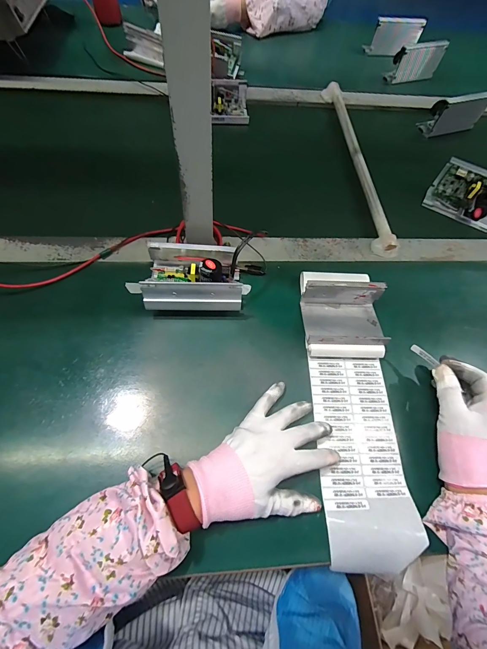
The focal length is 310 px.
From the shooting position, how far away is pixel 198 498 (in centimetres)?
29.0

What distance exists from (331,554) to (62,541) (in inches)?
10.48

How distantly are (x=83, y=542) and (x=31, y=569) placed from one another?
43 millimetres

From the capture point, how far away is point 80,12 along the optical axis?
74.1 centimetres

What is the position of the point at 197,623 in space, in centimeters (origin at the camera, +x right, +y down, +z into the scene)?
(-5.1, 33.0, 33.8)

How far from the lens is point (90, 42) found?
760 millimetres

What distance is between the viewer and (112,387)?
393 mm

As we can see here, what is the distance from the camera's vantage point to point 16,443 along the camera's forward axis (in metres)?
0.35

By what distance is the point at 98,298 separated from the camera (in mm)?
445

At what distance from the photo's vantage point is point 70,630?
0.24 metres

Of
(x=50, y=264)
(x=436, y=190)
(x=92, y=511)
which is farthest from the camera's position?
(x=436, y=190)

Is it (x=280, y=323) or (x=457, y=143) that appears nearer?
(x=280, y=323)

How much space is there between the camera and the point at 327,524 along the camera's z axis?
336mm

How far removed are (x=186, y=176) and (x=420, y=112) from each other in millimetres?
699

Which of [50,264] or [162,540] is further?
[50,264]

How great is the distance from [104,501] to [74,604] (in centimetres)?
7.4

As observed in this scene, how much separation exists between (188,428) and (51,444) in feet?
0.52

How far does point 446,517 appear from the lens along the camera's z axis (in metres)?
0.32

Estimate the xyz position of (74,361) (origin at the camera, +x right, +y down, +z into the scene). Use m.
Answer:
(-0.222, 0.049, 0.402)

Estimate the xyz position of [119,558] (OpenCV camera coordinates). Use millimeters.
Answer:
(-105, 198, 259)

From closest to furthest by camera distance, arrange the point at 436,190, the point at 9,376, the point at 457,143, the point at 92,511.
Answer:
1. the point at 92,511
2. the point at 9,376
3. the point at 436,190
4. the point at 457,143

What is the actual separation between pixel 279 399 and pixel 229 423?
70mm
